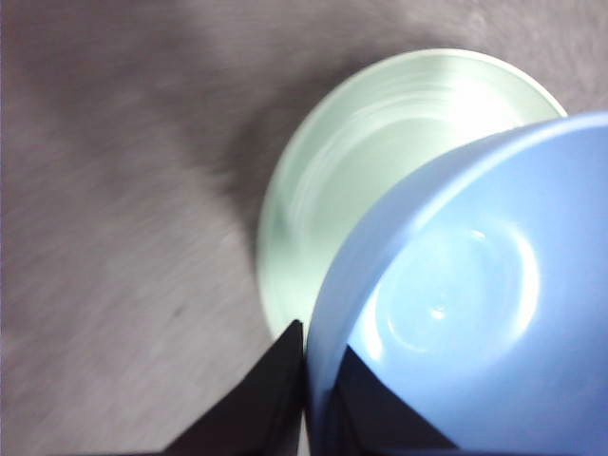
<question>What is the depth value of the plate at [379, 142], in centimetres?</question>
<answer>24 centimetres.</answer>
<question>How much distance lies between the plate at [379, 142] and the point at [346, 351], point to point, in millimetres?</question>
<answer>161 millimetres.</answer>
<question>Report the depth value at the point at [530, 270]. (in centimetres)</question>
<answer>16 centimetres.</answer>
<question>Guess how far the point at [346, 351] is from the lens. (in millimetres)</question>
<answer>99 millimetres.</answer>
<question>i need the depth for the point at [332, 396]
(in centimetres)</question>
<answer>9 centimetres.</answer>
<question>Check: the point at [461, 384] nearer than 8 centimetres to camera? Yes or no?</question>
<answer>No.</answer>
